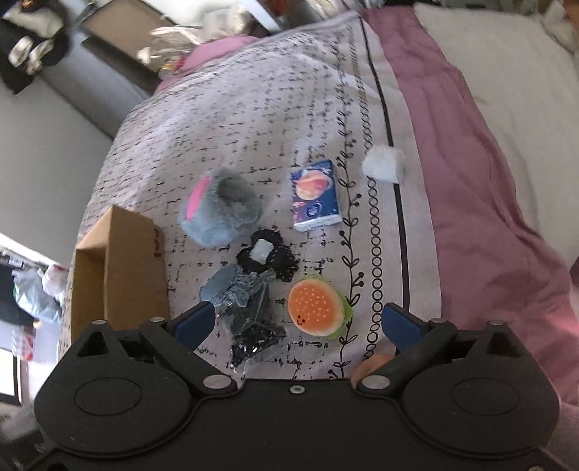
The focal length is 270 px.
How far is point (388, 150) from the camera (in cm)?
26.8
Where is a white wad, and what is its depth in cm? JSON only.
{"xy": [383, 165], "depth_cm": 26.5}
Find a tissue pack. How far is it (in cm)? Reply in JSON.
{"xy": [316, 196], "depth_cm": 28.0}
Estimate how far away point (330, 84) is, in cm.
37.5
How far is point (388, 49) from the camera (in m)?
0.37
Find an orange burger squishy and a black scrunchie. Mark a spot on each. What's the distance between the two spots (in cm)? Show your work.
Orange burger squishy: pixel (316, 308), depth ~ 23.1 cm
Black scrunchie: pixel (267, 258), depth ~ 28.0 cm
Offset in the image plane ~ 6.3 cm
Depth offset = 28.0 - 23.1 = 4.9 cm
Distance = sqrt(offset in the image plane**2 + depth offset**2) = sqrt(6.3**2 + 4.9**2) = 8.0 cm
